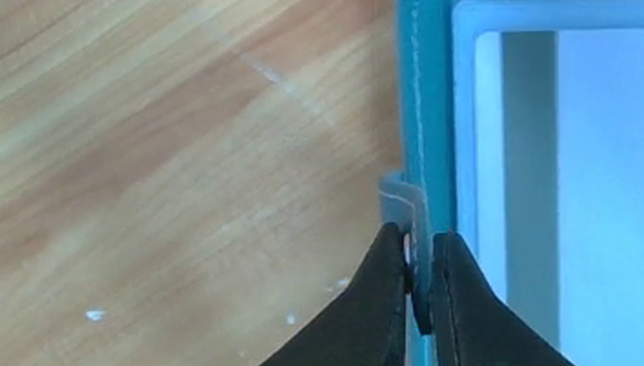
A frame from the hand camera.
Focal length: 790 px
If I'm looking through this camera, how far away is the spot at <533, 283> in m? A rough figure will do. approx. 0.18 m
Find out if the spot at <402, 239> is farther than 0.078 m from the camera yes
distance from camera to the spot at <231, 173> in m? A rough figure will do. approx. 0.19 m
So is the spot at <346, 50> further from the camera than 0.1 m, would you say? yes
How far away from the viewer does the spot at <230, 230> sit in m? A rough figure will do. approx. 0.20 m
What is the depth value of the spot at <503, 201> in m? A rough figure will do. approx. 0.17 m
